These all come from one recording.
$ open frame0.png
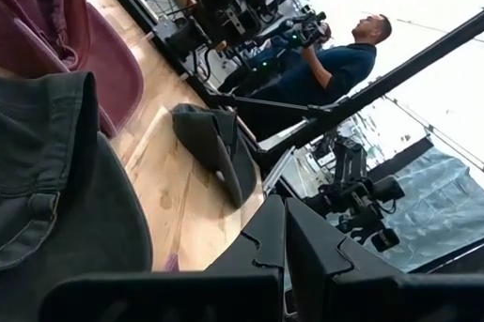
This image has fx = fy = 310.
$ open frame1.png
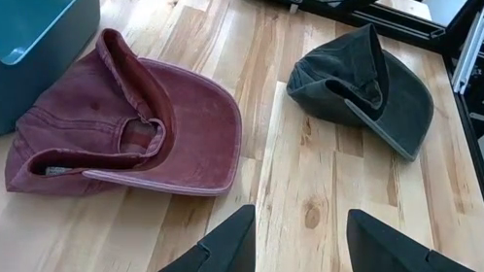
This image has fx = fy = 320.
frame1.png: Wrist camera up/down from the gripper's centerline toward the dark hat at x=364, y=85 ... up
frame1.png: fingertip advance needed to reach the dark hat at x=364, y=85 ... 40.0cm
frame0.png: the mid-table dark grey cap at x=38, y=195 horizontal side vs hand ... left
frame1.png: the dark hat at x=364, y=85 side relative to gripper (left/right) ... right
